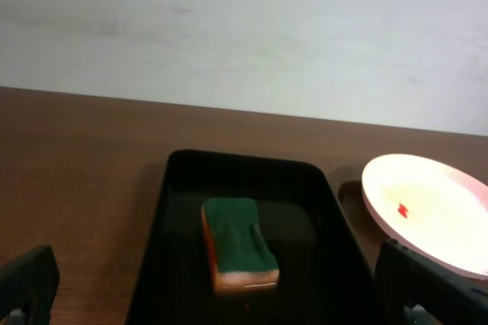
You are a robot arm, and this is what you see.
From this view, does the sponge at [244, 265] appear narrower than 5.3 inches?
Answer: yep
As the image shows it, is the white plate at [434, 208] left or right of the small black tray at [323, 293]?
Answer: right
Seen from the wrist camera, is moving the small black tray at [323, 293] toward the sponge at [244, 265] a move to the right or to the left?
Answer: left
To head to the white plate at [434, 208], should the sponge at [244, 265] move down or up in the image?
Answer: up
